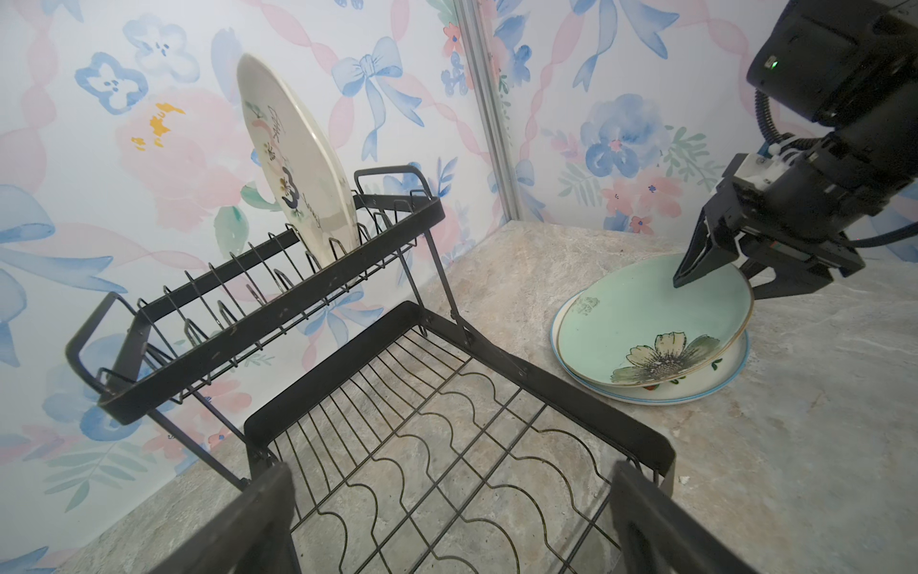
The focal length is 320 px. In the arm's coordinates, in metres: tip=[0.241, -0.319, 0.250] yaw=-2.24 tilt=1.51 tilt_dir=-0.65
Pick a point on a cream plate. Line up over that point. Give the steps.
Cream plate: at (699, 383)
Spot straight below the gripper: below the image
Offset right in the image ≈ 0.199 m
Offset up in the image ≈ 0.183 m
Image right, in the arm's axes = (cos(yaw), sin(yaw)) = (cos(-2.24), sin(-2.24)) = (-0.620, -0.784)
Image up, in the arm's axes = (-sin(yaw), cos(yaw)) = (0.784, -0.620)
Move = offset right × image right + offset up × image up = 0.199 × (-0.620, -0.784) + 0.183 × (0.784, -0.620) = (0.020, -0.269) m
Goal = tip + move = (0.241, -0.319) + (0.020, -0.269) = (0.261, -0.588) m
Length of the move = √(0.020² + (-0.269)²) = 0.270 m
Already lined up (within 0.02 m)? 0.270 ≥ 0.02, so no
